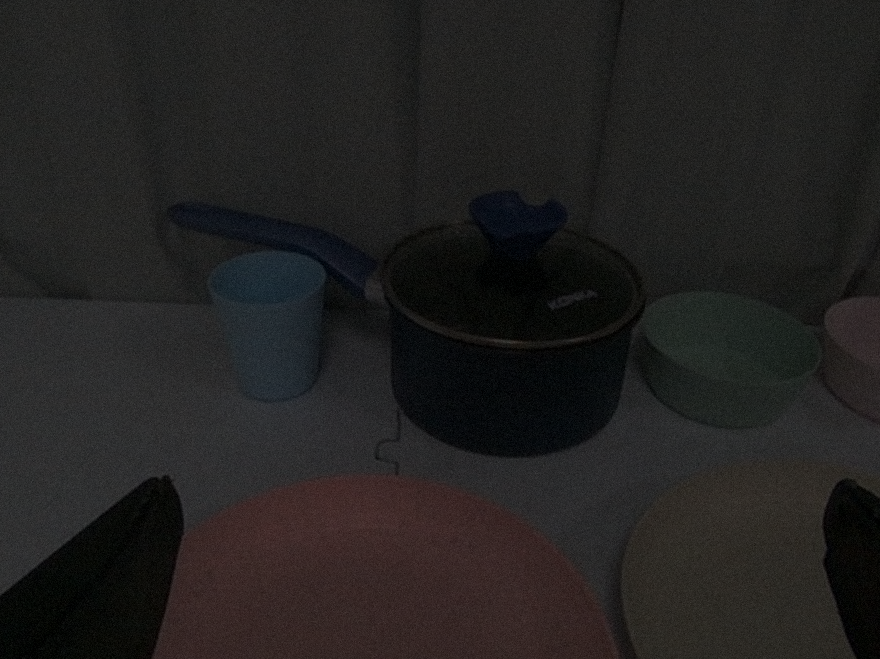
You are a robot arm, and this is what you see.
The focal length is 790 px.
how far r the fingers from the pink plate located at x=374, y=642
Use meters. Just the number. 0.310
